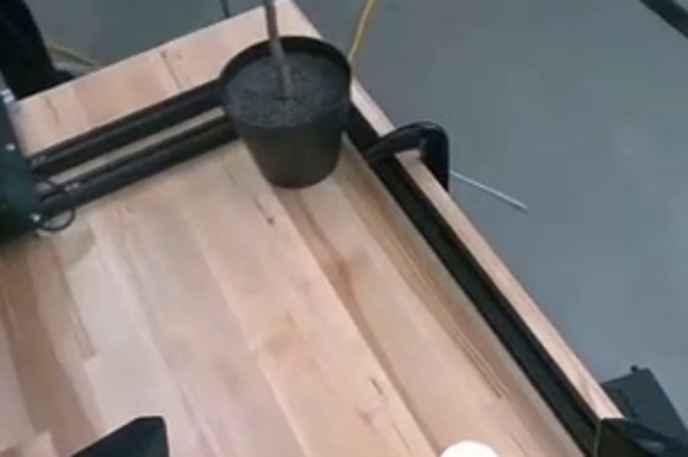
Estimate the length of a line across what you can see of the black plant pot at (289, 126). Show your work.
Actual span ≈ 10.6 cm
Edge pixels: (227, 111), (348, 111)
Apparent span = 348 - 227 = 121 px
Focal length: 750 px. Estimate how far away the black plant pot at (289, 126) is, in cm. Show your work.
Distance = focal length × actual span / apparent span = 750 × 10.6 / 121 = 65.7 cm
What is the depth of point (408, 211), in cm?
68.9
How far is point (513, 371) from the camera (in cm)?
59.5
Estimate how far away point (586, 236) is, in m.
1.701
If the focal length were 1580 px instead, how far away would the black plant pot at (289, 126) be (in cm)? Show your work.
Distance = focal length × actual span / apparent span = 1580 × 10.6 / 121 = 138.4 cm
